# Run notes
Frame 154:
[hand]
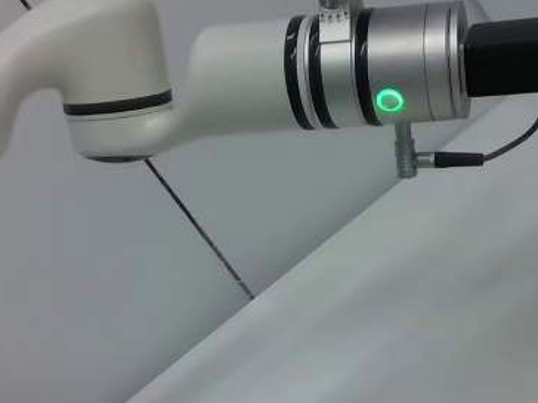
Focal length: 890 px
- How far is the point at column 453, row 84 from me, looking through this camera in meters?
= 0.420
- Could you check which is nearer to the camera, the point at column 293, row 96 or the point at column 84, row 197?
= point at column 293, row 96
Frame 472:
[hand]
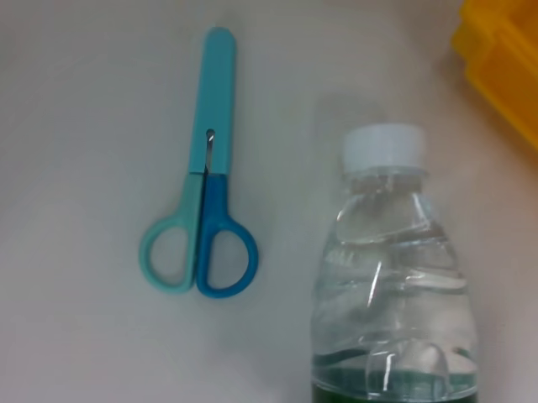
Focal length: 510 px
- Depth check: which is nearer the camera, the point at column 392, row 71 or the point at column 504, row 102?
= point at column 504, row 102
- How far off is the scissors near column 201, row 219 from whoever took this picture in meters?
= 0.226
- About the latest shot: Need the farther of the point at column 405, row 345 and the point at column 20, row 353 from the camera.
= point at column 20, row 353
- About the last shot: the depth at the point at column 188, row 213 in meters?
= 0.225
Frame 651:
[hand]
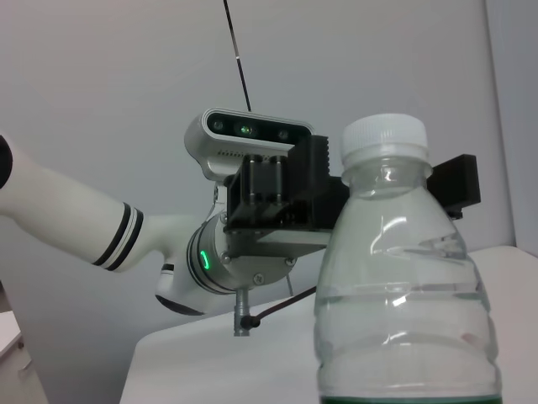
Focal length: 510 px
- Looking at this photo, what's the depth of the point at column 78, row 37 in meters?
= 0.666
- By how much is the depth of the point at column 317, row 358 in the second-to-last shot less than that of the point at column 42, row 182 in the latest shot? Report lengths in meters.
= 0.191
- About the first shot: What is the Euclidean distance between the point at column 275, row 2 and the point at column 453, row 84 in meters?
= 0.469
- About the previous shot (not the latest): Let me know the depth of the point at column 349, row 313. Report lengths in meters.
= 0.186
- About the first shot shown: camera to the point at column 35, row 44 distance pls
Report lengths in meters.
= 0.437
